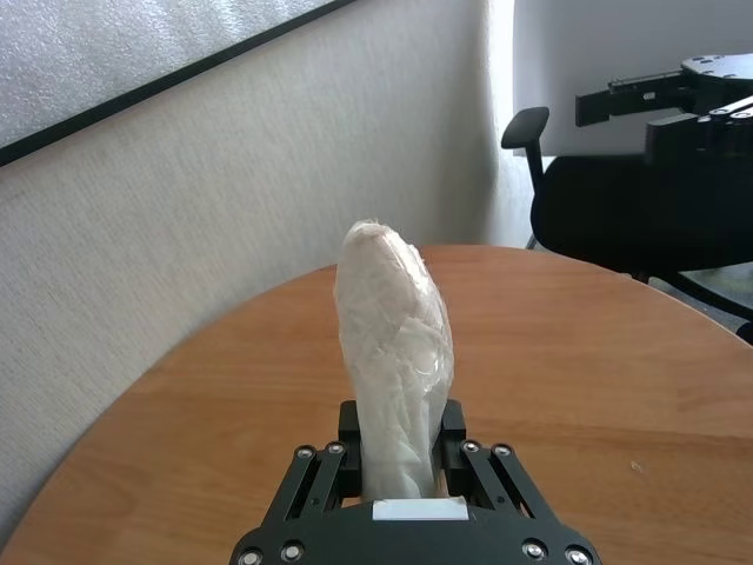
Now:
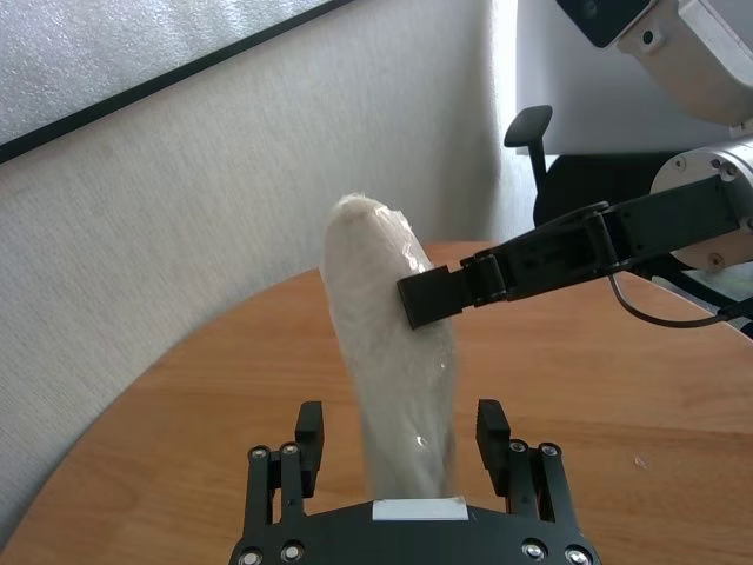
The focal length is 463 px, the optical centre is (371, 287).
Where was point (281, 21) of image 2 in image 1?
[277, 25]
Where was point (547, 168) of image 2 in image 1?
[544, 170]
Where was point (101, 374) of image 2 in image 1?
[98, 379]
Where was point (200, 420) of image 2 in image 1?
[197, 425]
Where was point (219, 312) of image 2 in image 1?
[216, 316]
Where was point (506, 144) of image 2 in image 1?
[503, 145]
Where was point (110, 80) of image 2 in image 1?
[104, 85]
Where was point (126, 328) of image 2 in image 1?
[122, 333]
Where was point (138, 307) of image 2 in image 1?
[134, 312]
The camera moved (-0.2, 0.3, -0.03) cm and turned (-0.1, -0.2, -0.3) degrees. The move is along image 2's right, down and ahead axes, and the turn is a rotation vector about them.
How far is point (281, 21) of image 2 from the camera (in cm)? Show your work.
In image 1: (277, 25)
Lens distortion: small
Without the rotation = (277, 25) rotated by (0.1, 0.2, 0.3) degrees = (280, 24)
Disparity in y = 24 - 21 = 3 px, too small to triangulate
Estimated depth ≈ 56.3 cm
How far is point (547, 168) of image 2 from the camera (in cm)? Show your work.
In image 1: (544, 170)
Lens distortion: small
Without the rotation = (544, 170) rotated by (0.1, 0.2, 0.3) degrees = (547, 170)
Disparity in y = 170 - 168 = 2 px, too small to triangulate
Estimated depth ≈ 116.5 cm
